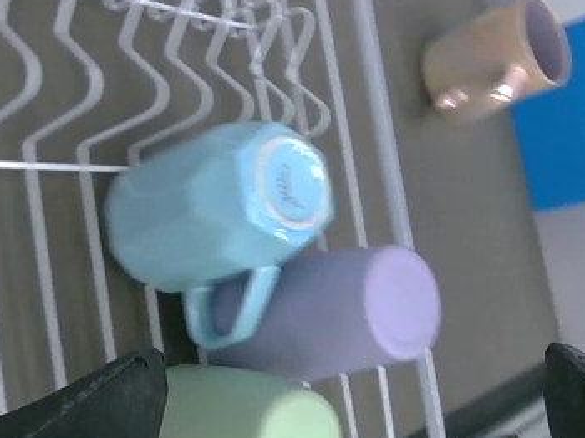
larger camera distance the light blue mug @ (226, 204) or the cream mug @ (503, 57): cream mug
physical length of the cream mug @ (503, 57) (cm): 13.9
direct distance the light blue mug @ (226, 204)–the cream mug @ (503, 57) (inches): 14.7
